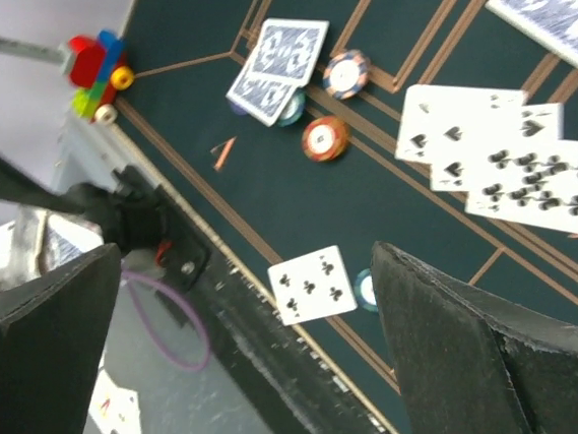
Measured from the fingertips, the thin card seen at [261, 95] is 0.342 m away.
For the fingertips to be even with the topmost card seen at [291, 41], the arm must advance 0.340 m.
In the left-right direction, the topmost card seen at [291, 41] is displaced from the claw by 0.048 m to the right.
